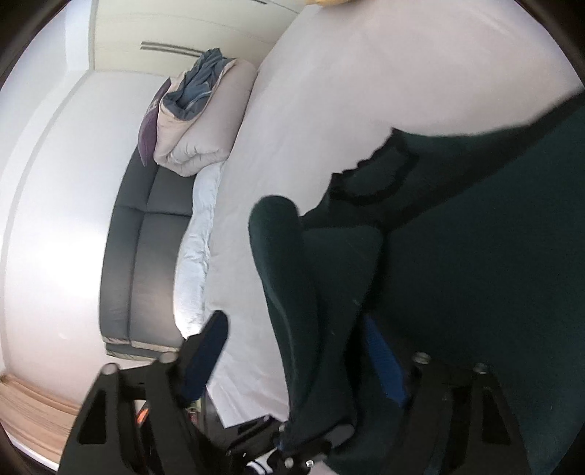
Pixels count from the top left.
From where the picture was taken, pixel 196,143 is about 0.933 metres away.
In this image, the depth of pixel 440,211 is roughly 0.129 metres.
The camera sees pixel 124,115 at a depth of 1.305 metres.
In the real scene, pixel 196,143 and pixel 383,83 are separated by 0.991 metres, point to point.
